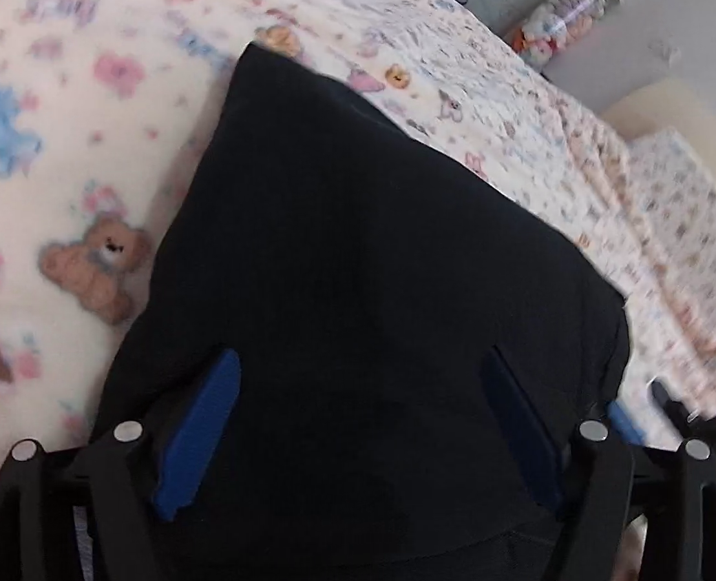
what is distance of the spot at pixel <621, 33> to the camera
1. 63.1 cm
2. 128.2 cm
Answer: 2. 128.2 cm
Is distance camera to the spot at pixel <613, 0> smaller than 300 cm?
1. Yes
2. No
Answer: 1. Yes
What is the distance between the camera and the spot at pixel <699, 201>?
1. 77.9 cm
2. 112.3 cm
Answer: 1. 77.9 cm
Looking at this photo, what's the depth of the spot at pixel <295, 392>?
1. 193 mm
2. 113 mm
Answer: 2. 113 mm
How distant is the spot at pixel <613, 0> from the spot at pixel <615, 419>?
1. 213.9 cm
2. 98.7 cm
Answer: 1. 213.9 cm
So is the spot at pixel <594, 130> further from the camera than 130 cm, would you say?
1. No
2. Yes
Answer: 1. No
